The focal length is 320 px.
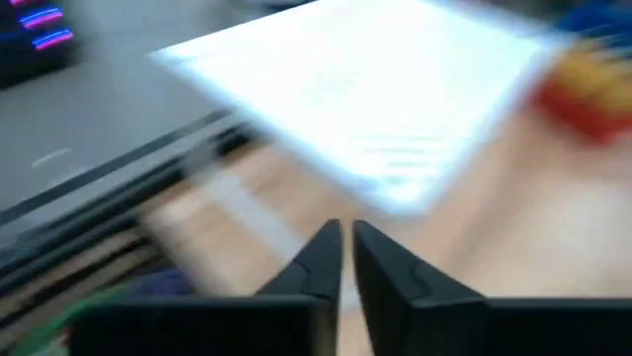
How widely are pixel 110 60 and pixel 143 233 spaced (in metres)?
1.738

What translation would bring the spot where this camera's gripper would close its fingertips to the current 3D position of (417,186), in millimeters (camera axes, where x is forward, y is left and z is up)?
(56, -41, 16)

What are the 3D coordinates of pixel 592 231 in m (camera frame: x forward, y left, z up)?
(0.326, -0.282, -0.053)

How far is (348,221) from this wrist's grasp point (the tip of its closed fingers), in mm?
206

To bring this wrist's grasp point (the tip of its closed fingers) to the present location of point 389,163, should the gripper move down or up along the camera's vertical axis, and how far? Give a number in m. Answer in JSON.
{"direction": "up", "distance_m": 0.028}

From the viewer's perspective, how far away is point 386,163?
0.573 feet

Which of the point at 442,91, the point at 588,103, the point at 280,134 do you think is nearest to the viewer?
the point at 280,134

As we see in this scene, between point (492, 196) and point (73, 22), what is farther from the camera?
point (73, 22)

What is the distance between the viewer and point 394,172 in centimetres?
17.1

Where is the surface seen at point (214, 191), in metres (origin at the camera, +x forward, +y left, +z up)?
(0.325, 0.106, -0.011)

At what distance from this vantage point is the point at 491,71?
0.252m

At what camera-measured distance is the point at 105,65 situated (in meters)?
1.586

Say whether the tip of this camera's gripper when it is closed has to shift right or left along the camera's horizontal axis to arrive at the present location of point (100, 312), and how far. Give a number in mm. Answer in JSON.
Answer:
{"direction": "left", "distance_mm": 34}

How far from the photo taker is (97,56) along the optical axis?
163.2cm

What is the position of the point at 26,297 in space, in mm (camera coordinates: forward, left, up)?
(229, 211, -84)

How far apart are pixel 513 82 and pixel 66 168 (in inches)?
55.19

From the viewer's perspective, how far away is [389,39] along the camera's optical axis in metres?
0.276

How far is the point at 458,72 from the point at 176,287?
0.917 feet

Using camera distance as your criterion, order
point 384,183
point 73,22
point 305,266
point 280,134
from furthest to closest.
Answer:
point 73,22
point 280,134
point 384,183
point 305,266

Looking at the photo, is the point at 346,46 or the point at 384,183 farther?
the point at 346,46

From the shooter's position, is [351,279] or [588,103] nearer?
[351,279]

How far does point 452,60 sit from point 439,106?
0.070 meters

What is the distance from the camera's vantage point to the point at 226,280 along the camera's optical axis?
266 mm

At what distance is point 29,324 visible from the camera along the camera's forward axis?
217 mm

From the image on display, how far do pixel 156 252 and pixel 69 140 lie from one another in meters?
1.305

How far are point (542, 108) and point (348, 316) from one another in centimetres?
43.4

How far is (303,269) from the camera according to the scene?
0.230ft
